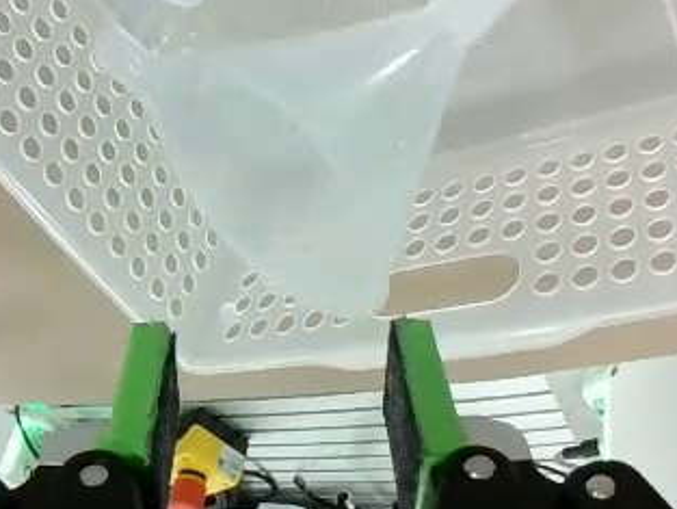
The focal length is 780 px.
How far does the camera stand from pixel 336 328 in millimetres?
270

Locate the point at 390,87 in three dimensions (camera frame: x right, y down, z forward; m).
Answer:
(0.019, -0.058, 0.269)

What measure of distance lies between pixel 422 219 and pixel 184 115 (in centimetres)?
9.7

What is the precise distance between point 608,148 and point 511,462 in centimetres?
17.4

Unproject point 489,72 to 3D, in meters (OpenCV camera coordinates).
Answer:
(0.052, -0.061, 0.259)

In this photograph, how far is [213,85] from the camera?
28.1 cm

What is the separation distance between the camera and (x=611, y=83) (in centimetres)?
25.0

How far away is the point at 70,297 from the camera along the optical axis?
1.407ft

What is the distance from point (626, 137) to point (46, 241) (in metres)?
0.288

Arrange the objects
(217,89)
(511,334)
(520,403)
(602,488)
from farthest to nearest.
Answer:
(520,403), (217,89), (511,334), (602,488)

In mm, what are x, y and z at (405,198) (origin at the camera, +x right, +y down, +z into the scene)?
(25, -20, 284)

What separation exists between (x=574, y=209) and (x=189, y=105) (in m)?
0.144

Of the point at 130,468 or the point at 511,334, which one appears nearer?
the point at 130,468

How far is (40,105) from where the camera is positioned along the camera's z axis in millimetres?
244

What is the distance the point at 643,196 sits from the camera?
23.6cm

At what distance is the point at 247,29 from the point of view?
265mm

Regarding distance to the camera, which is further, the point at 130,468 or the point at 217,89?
the point at 217,89

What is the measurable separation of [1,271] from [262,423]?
42.1 cm

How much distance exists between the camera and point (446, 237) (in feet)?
0.884

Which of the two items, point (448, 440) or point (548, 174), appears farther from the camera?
point (548, 174)

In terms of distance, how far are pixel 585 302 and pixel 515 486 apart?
13.1 cm

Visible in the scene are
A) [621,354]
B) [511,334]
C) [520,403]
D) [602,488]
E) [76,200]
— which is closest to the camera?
[602,488]

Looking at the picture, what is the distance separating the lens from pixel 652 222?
229mm
